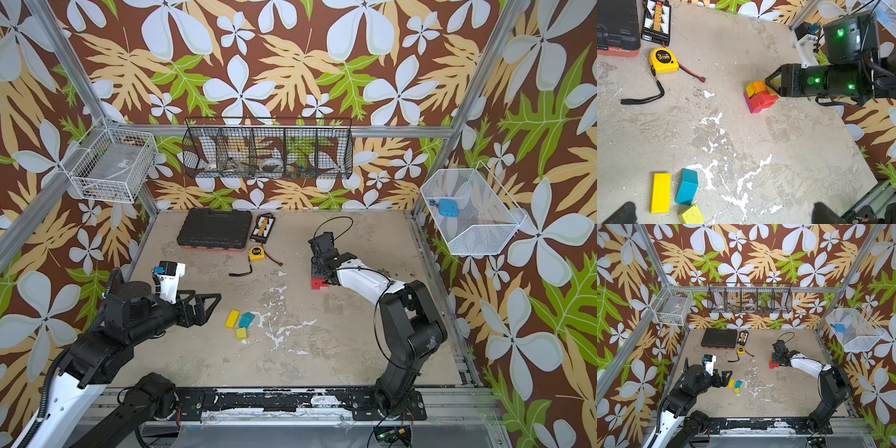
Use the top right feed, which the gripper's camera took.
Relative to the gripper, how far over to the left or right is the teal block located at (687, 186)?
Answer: 61mm to the left
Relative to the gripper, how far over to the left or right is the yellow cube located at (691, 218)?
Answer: 51mm to the left
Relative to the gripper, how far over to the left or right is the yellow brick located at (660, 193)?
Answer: 104mm to the left
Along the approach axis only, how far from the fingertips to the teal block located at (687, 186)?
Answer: 164mm
